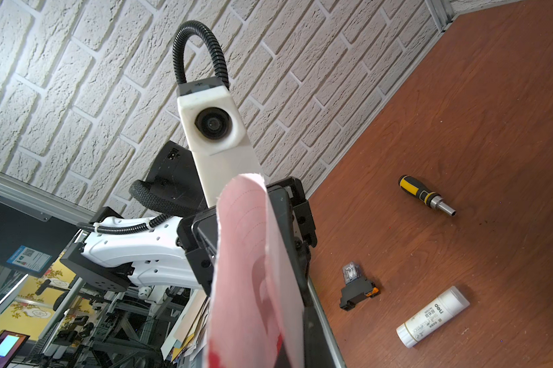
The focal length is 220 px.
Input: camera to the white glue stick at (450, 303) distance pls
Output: 28.4 cm
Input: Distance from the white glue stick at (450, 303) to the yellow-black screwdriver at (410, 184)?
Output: 19.5 cm
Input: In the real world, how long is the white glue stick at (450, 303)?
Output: 9.6 cm
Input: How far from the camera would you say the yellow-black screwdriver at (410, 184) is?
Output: 41.2 cm
